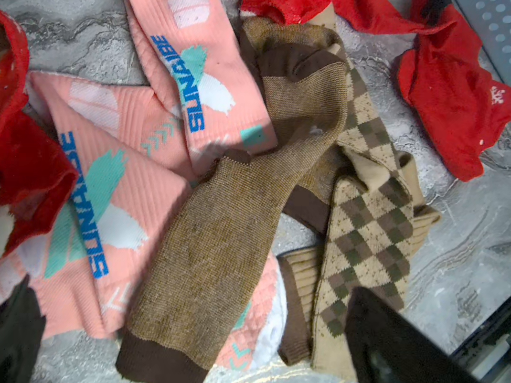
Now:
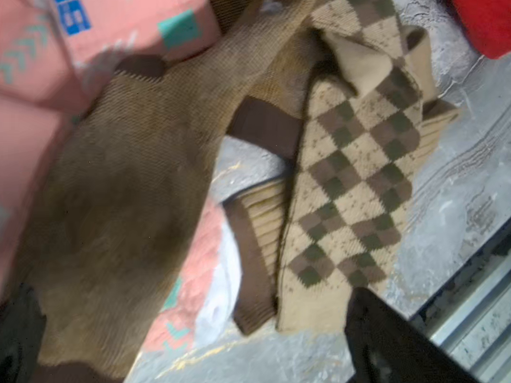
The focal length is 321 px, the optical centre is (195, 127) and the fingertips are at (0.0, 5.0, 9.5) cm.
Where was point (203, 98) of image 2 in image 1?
[275, 178]
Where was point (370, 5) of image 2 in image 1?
[374, 135]
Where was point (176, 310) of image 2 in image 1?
[242, 330]
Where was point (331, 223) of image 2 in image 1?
[351, 285]
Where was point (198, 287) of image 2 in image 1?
[262, 310]
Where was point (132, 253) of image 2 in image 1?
[225, 273]
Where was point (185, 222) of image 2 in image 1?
[259, 257]
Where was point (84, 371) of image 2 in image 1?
[183, 358]
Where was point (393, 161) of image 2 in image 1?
[395, 243]
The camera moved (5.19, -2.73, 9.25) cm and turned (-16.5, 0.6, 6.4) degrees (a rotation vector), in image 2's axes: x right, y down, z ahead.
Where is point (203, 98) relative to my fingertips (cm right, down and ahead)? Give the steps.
Same point in image 1: (275, 178)
Lens distortion: small
With the camera's turn undone = (275, 178) rotated by (16.5, -0.6, -6.4) degrees = (271, 76)
Parallax in x = 271 - 203 = 68 px
Pixels from centre = 271 - 195 = 76 px
Depth = (focal length * move right - pixels from centre * move ahead) / parallax = (321 * 5.19 - 76 * 9.25) / 68 = (1665.99 - 703) / 68 = 962.99 / 68 = 14.2 cm
Right of the camera = (x - centre x) * depth / focal length = (203 - 195) * 14.2 / 321 = 0.4 cm
Down from the camera = (y - centre y) * depth / focal length = (98 - 127) * 14.2 / 321 = -1.3 cm
From the fingertips = (right, down, depth) - fingertips = (0.4, -1.3, 14.2) - (0.0, 5.0, 9.5) = (0.4, -6.3, 4.7) cm
If I closed now, would that point be between the fingertips? no
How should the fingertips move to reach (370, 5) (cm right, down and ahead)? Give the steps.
Same point in image 1: (374, 135)
Lens distortion: small, but non-square pixels can throw off triangulation
Depth by eye: about 18.4 cm
Right of the camera: about 10.1 cm
Down from the camera: about -6.5 cm
From the fingertips = (right, down, depth) - fingertips = (10.1, -6.5, 18.4) - (0.0, 5.0, 9.5) = (10.1, -11.5, 8.9) cm
If I closed now, would that point be between the fingertips? no
